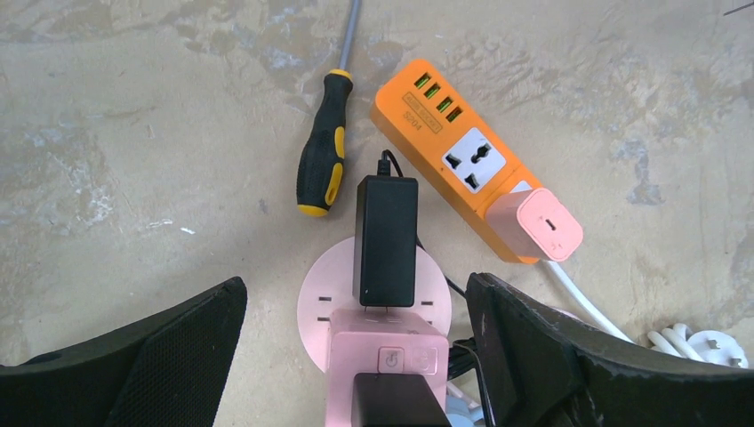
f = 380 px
**How far is the black adapter from the closed-fingertip point along each camera axis (x right, y down, z forward)? Report x, y, z in millimeters, measured from the fingertips.**
(11, -12, 56)

**Relative to the point where the closed fingertips meet, find the position of the orange power strip along the camera axes x right, y down, z forward. Give the answer in millimeters.**
(50, -80, 108)

**Give the vector from the gripper fingertips to the pink charger in millimeters, in the camera frame with x right, y down, z forward.**
(94, -20, 67)

